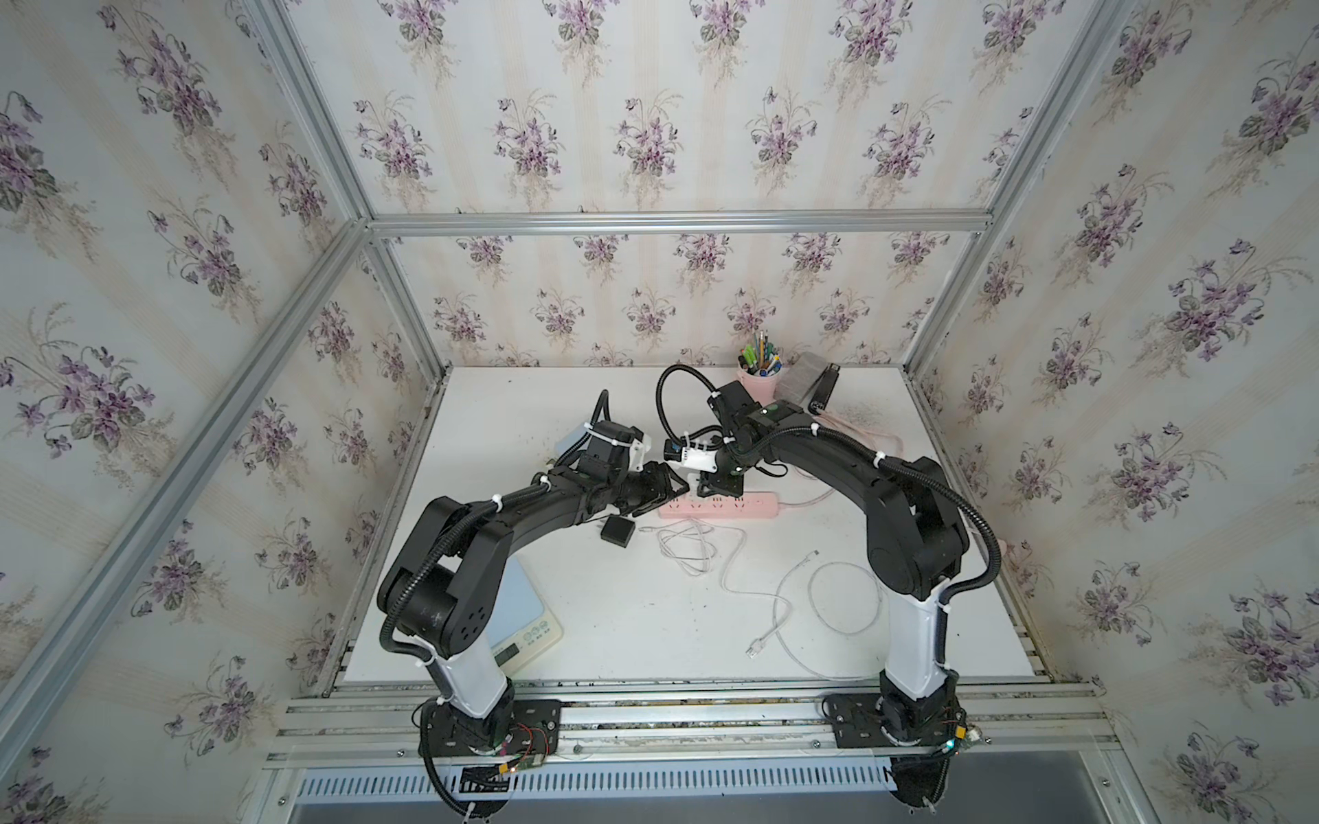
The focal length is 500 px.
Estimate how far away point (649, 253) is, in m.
1.042
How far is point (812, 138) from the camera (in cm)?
88.4
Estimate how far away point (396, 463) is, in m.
1.086
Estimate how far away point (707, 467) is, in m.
0.834
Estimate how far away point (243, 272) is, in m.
0.696
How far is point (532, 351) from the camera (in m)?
1.215
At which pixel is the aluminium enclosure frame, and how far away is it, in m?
(374, 223), 0.935 m
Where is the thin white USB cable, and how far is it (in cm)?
(779, 586), 88.3 cm
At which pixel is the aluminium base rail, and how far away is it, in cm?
(1062, 722), 76.2 cm
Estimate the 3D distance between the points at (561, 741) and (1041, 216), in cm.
117.0
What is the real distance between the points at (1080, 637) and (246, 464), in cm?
128.4
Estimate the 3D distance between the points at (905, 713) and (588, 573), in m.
0.520
